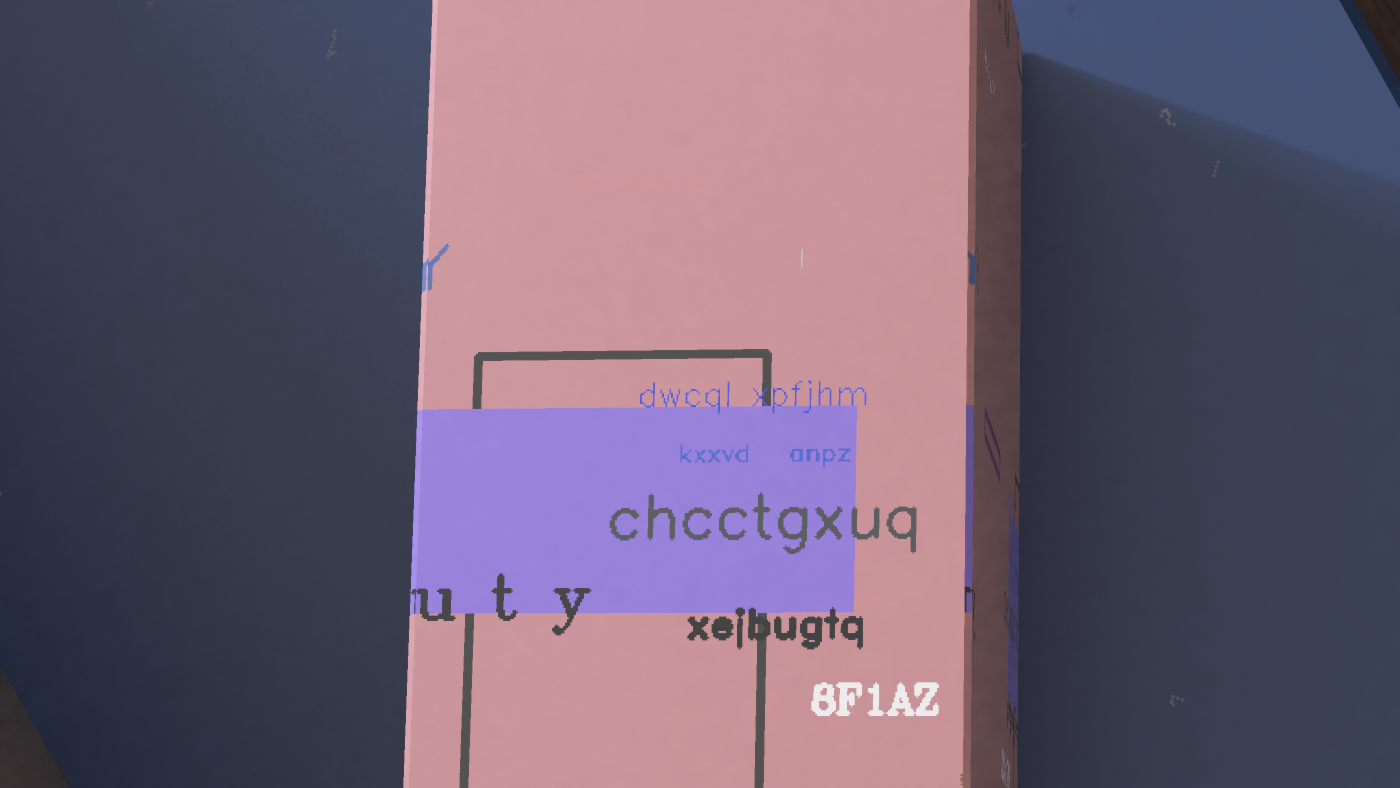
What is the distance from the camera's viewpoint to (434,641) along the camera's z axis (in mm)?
514

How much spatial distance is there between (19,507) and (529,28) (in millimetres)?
121

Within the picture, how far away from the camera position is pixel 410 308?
605mm

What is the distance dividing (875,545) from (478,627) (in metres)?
0.047

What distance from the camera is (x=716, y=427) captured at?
0.516 m

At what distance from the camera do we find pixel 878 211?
51.9 cm

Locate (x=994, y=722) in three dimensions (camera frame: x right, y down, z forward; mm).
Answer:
(36, 40, 540)

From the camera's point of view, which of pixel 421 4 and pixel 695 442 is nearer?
pixel 695 442

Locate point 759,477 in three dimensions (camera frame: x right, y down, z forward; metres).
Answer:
(0.007, 0.010, 0.514)

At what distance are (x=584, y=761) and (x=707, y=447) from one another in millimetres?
39

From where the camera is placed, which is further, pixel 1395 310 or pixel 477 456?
pixel 1395 310

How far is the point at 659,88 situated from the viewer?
0.526 metres

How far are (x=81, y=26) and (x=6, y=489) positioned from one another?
0.066 metres

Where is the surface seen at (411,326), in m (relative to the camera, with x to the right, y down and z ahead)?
(-0.039, -0.009, 0.605)

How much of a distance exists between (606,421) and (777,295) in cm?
2.5

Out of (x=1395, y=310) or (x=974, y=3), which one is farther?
(x=1395, y=310)

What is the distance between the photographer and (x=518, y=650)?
513 mm

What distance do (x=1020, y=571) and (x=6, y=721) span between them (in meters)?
0.134

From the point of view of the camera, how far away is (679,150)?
524 mm

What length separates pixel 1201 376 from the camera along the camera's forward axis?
1.930ft

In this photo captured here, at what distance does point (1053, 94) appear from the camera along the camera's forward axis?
1.968 ft
